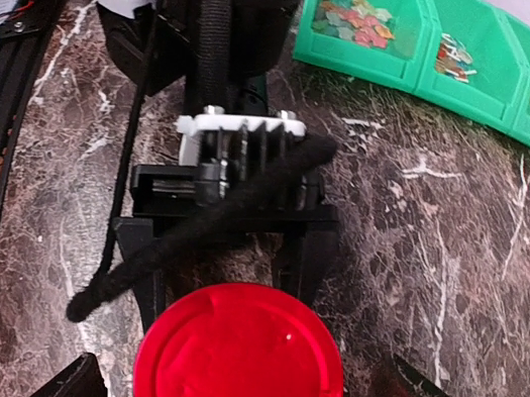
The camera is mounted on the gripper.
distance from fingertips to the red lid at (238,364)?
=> 7 millimeters
